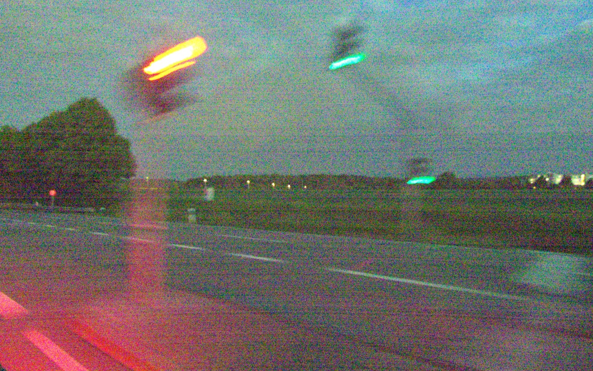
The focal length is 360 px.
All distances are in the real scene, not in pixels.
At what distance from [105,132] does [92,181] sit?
5.74 m

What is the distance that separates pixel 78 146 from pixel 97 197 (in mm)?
5827

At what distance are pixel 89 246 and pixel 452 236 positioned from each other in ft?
46.2

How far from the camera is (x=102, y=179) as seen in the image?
39932 mm

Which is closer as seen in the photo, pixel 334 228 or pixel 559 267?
pixel 559 267

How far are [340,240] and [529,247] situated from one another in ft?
24.0

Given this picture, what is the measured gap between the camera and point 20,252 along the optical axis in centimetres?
894

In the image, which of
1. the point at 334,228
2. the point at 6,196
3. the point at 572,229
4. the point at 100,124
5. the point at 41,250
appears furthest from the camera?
the point at 6,196

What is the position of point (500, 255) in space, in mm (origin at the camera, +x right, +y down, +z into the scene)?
(5856, 1963, 10674)

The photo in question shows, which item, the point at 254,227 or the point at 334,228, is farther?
the point at 254,227

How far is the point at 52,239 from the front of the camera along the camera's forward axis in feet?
39.7

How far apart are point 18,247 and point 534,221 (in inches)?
739

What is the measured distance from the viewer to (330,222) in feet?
68.2

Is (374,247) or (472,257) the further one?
(374,247)

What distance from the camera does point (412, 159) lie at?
15.7 metres

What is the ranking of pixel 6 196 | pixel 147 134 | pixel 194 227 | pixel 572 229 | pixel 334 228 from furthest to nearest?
1. pixel 6 196
2. pixel 194 227
3. pixel 334 228
4. pixel 572 229
5. pixel 147 134

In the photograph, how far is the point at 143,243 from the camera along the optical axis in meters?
11.5

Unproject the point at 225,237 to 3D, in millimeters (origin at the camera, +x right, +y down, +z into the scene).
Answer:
(-2785, 1983, 14087)

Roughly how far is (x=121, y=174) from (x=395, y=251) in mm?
40778

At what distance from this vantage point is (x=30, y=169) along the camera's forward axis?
5184cm

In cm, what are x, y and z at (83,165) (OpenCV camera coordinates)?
(-2332, -212, 3905)

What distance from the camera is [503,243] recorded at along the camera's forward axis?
13.6m

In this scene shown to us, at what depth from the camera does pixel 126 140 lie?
43901 millimetres
